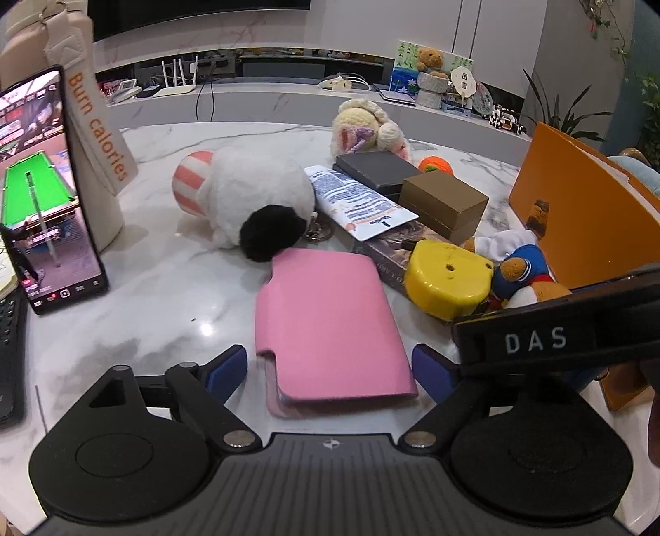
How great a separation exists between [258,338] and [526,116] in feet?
6.043

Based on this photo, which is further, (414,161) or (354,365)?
(414,161)

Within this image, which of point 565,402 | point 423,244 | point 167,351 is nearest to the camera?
point 565,402

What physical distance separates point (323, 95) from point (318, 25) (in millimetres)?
418

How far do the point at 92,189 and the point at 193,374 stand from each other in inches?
6.83

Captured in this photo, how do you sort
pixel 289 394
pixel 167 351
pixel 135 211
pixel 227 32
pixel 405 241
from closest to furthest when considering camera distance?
pixel 289 394
pixel 167 351
pixel 405 241
pixel 135 211
pixel 227 32

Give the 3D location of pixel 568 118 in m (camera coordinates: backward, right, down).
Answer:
(-1.074, 1.220, -0.815)

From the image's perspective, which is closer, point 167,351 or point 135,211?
point 167,351

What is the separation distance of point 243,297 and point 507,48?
174.1 cm

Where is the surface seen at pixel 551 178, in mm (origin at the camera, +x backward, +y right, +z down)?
(-253, 233, -104)

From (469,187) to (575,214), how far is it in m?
0.110

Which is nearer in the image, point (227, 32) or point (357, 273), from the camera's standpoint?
point (357, 273)

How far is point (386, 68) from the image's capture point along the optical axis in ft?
4.114

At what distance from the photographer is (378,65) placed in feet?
4.096

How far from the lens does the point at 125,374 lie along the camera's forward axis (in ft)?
0.263

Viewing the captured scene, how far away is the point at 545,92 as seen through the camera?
114.5 cm

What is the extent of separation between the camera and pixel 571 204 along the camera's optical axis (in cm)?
22.2

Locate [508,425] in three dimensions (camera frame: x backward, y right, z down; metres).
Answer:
(-0.058, 0.042, 0.035)

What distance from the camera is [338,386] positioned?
0.131m

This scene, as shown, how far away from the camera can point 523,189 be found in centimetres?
30.9

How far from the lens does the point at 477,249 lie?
19.8cm

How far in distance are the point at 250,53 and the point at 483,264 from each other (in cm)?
154.3

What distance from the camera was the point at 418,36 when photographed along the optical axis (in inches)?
42.73
